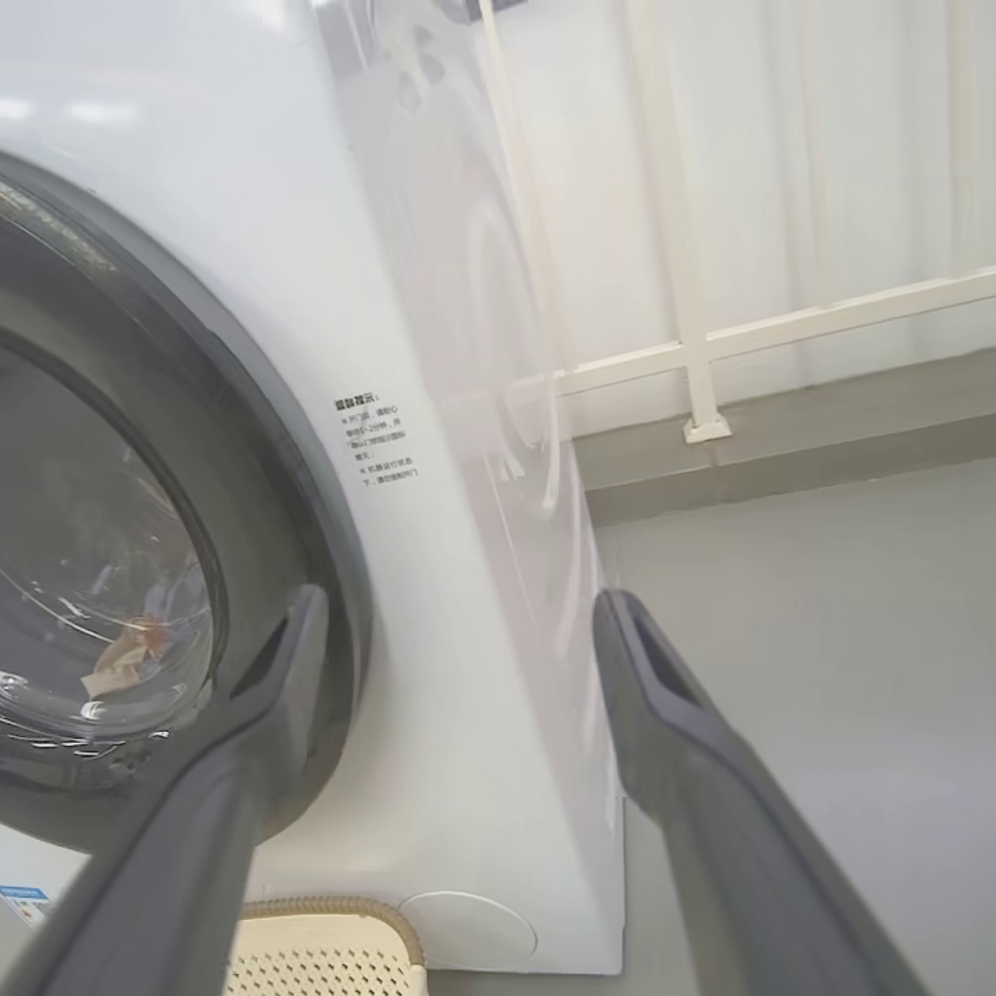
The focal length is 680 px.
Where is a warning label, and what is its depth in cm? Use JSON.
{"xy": [375, 433], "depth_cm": 33.2}
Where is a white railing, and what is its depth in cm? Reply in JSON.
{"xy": [934, 299], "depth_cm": 107.5}
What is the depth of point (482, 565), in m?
0.357
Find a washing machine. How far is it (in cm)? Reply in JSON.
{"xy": [56, 357], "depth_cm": 32.9}
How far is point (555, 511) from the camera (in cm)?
58.9
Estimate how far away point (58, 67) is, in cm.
28.0
